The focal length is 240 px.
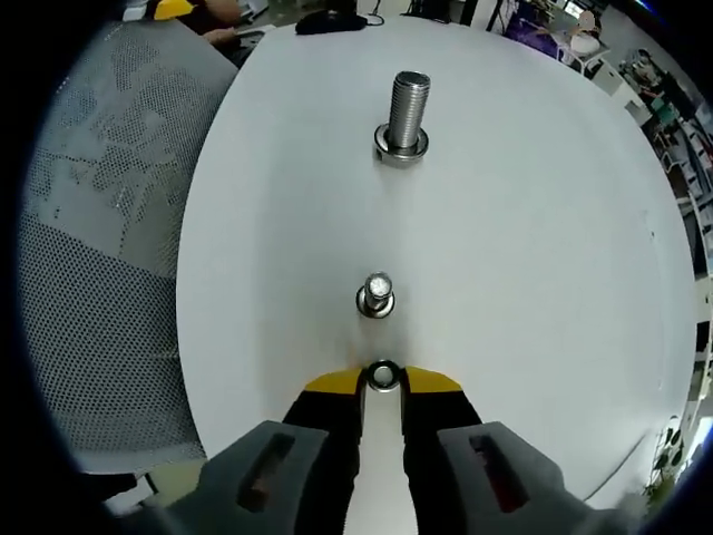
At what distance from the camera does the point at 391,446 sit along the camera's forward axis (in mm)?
113

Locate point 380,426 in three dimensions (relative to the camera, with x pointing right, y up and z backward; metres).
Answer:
(0.005, -0.096, -0.116)

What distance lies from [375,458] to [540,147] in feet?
0.98

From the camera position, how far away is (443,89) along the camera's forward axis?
0.18m

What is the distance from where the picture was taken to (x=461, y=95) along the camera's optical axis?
0.593 ft

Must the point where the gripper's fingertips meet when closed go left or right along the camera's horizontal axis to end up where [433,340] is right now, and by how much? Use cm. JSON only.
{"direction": "right", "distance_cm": 2.5}

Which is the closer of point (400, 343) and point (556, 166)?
point (400, 343)

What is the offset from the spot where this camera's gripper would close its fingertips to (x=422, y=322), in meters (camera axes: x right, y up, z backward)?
(0.018, 0.022, -0.004)

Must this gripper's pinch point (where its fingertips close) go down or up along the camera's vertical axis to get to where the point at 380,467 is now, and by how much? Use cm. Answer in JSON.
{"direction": "down", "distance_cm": 7.4}

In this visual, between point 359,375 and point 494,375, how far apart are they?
0.09 metres

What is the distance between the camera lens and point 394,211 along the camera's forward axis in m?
0.15

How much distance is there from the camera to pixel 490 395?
0.396ft

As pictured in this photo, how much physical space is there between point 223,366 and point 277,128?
0.618 feet

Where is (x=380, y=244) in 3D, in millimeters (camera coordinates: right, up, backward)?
(5, 13, -141)

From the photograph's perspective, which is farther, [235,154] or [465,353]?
[235,154]

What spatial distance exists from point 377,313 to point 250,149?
0.16m

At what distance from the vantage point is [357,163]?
15.5 centimetres

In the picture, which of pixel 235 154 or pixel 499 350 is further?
pixel 235 154

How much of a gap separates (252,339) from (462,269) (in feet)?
0.45

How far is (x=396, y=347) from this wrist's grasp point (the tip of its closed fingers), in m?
0.009

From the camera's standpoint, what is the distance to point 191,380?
4.58 inches

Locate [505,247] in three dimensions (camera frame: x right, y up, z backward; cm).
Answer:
(9.1, 1.2, -14.3)

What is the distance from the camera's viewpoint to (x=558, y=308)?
134mm

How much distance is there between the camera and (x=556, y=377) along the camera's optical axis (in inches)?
4.80

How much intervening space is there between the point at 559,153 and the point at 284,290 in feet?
0.96
